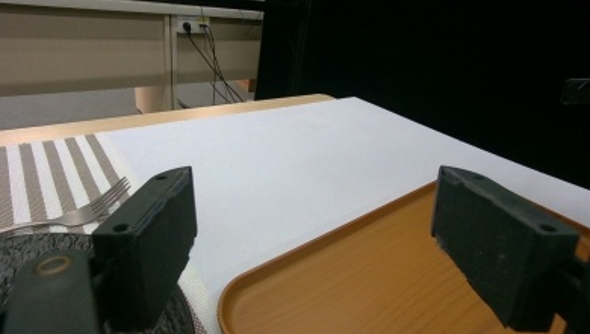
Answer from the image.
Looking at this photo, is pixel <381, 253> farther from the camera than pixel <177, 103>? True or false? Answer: false
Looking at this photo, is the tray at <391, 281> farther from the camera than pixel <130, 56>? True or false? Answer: false
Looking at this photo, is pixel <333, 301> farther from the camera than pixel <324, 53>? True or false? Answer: false
